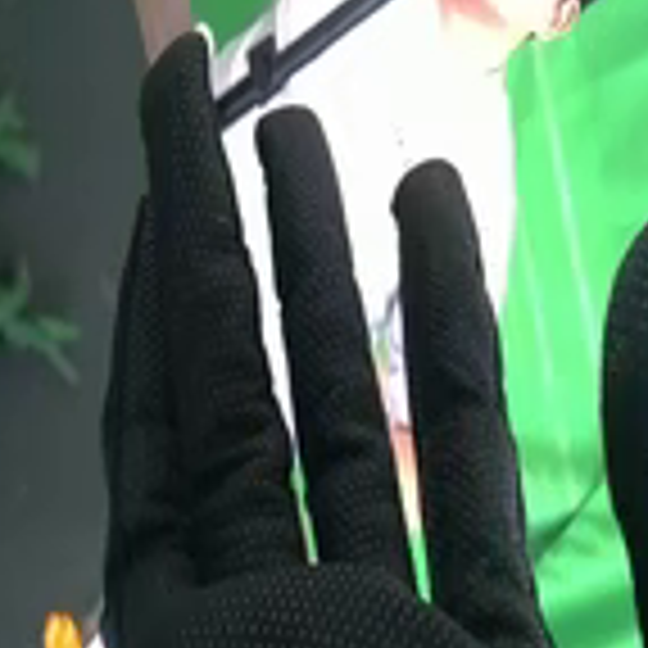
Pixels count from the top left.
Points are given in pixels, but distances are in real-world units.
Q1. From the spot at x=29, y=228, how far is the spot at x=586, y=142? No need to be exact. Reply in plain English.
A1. Just about 1.4 m.

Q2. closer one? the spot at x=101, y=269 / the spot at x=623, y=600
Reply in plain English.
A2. Closer: the spot at x=101, y=269

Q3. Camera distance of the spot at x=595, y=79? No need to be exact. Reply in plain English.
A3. Estimated at 1.3 m.

